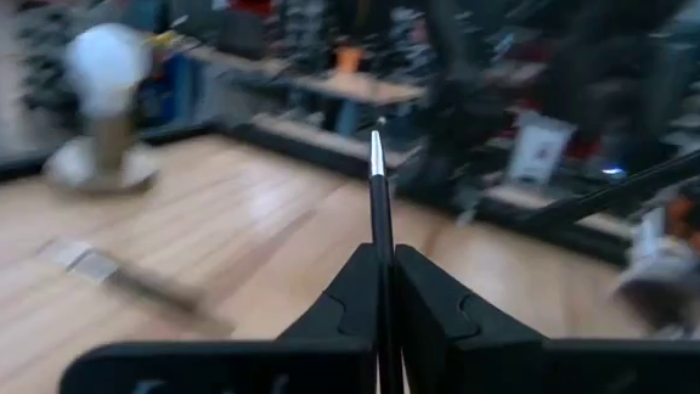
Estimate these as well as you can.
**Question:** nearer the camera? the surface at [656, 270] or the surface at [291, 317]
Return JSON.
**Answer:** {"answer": "surface at [656, 270]"}

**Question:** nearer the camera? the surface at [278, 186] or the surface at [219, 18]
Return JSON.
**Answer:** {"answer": "surface at [278, 186]"}

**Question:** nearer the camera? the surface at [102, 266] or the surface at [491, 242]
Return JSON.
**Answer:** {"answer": "surface at [102, 266]"}

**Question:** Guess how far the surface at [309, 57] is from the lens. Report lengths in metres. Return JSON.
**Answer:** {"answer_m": 1.960}

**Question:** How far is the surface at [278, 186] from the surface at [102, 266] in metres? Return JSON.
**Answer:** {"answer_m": 0.234}

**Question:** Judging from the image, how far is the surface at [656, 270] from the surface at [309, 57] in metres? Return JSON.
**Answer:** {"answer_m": 1.944}

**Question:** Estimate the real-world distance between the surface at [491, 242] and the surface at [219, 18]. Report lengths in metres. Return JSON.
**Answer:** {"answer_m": 2.181}

